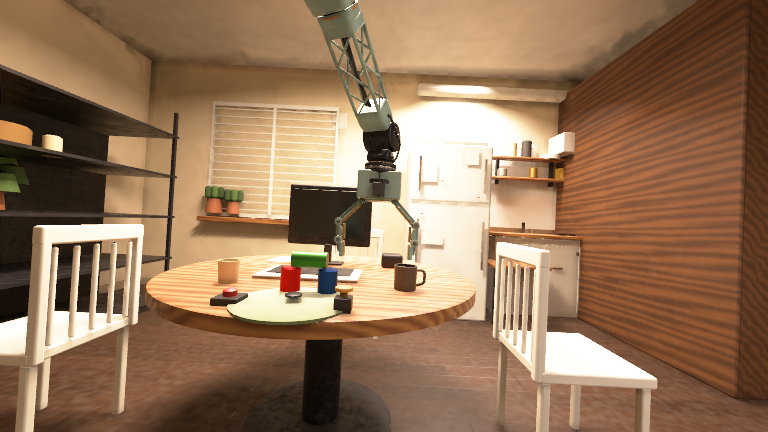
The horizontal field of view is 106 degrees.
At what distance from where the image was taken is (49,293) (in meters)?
1.075

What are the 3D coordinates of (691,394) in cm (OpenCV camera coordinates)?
(196.9, 114.3, 186.0)

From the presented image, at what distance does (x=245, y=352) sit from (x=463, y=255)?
214.4 cm

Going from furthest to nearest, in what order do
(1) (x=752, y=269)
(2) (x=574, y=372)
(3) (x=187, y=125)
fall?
(3) (x=187, y=125) > (1) (x=752, y=269) > (2) (x=574, y=372)

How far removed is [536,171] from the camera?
145.81 inches

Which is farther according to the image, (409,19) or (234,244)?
(234,244)

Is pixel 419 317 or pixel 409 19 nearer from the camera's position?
pixel 419 317

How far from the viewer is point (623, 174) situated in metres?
2.772

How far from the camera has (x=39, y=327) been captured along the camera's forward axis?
103.4cm

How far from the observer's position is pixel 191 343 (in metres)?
2.214

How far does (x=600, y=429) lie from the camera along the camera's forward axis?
1.487 m

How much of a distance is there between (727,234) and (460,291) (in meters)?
2.096

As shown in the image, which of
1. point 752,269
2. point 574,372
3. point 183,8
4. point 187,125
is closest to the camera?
point 574,372

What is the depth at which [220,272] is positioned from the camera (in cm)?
108.1

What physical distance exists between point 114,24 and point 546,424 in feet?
16.500

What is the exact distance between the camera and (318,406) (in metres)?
1.343

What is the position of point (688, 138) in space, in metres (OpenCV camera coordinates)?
(2.293, -0.584, 2.188)

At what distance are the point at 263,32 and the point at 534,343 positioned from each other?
3758 mm

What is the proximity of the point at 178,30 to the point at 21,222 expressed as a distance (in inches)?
93.72

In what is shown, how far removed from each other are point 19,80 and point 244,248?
2.449 m

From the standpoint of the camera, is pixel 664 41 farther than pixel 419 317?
Yes

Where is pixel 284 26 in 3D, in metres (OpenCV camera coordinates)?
(-1.049, -1.998, 3.064)

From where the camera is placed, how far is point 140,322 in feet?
8.430
